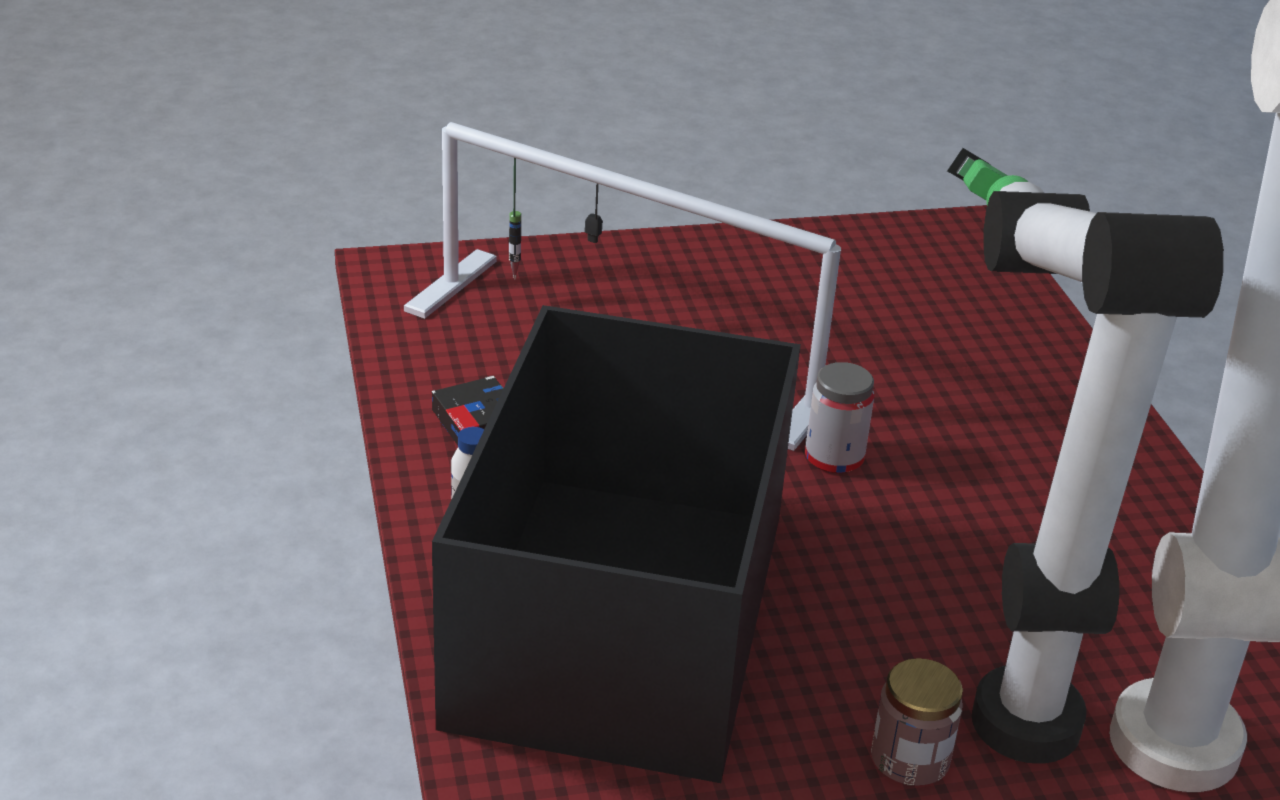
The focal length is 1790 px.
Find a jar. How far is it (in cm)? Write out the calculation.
Pixel: (840, 417)
Opposite edges: (832, 472), (847, 363)
Apparent size = √((847 − 832)² + (472 − 363)²) = 110 px
Real size ≈ 12.0 cm
Distance = focal length × real size ÷ apparent size = 1790 × 12.0 ÷ 110 = 195.3 cm
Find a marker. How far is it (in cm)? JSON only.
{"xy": [515, 241], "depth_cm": 212.7}
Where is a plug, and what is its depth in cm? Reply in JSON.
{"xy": [593, 227], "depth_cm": 205.4}
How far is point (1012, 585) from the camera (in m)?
1.545
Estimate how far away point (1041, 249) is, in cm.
154.4
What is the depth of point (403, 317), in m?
2.154
